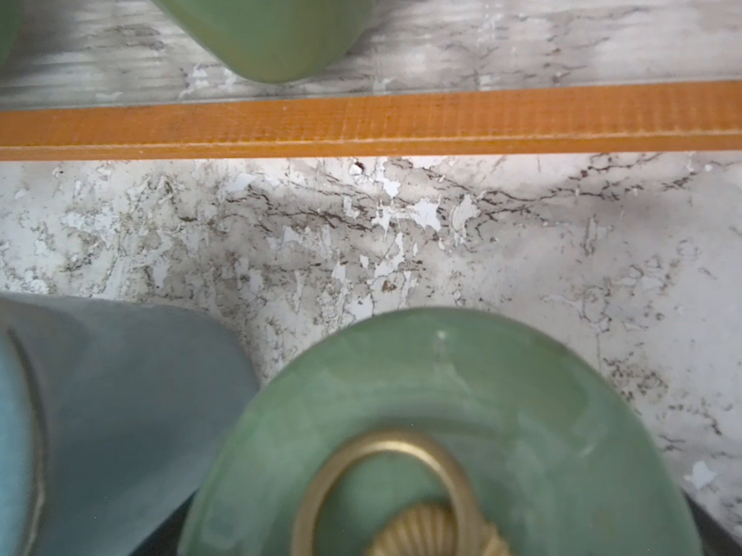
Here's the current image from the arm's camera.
In the camera on the hand, the blue canister is how much up or down from the gripper center line? Roughly is fine.
Up by 0.02 m.

Tell me whether the blue canister is left or right of the end effector.
Left.

